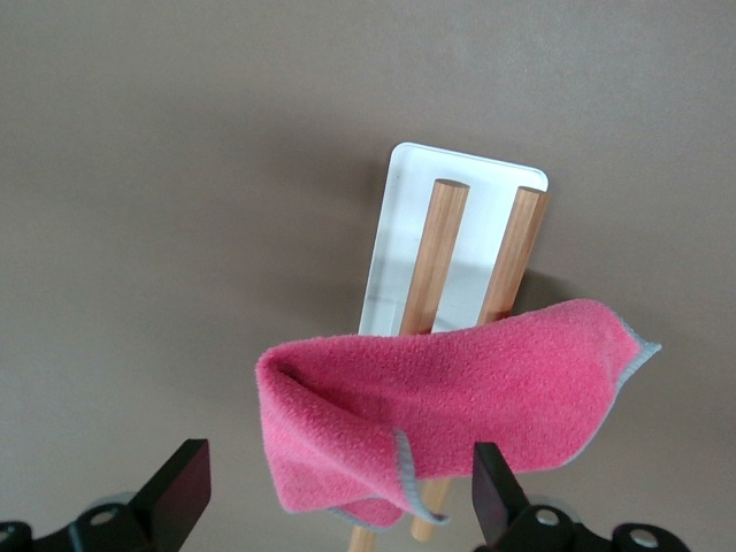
Question: what is distance of point [291, 519] to the camera
Tell me briefly.
Answer: Depth: 45.5 centimetres.

Question: Camera distance of the cloth at [460, 397]? Tell me briefly.
Answer: Approximately 20.8 centimetres.

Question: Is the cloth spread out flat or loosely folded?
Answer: Loosely folded

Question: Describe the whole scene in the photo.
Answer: A fuzzy pink cloth with grey edging is draped over two wooden rods, with a white, round-cornered rectangular object beneath them. They are set against a plain grey-beige surface. Two black gripper fingers reach in from the bottom of the view.

Question: The cloth at [460, 397] is how far from point [523, 392]? Tell me briefly.
Answer: Close to 3.2 centimetres.

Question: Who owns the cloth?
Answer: The photo can't tell

